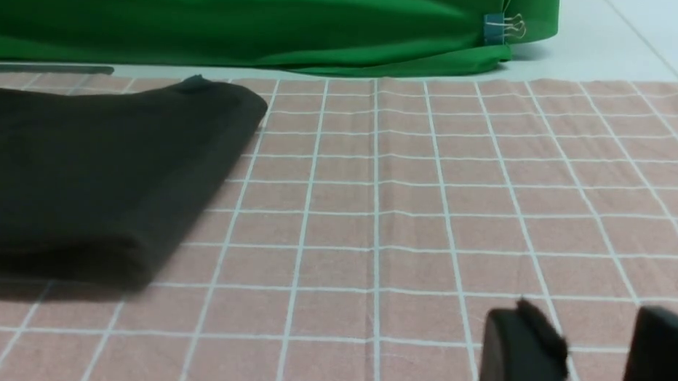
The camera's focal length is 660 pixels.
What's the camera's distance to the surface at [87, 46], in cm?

The camera is 69.2 cm from the surface at [87, 46].

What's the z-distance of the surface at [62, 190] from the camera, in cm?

Maybe 41.8 cm.

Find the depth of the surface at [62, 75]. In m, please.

About 0.665 m.

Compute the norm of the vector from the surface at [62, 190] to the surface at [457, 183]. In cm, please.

roughly 27.1 cm

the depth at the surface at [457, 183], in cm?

48.7 cm or so.

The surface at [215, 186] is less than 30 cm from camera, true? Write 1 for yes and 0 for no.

0

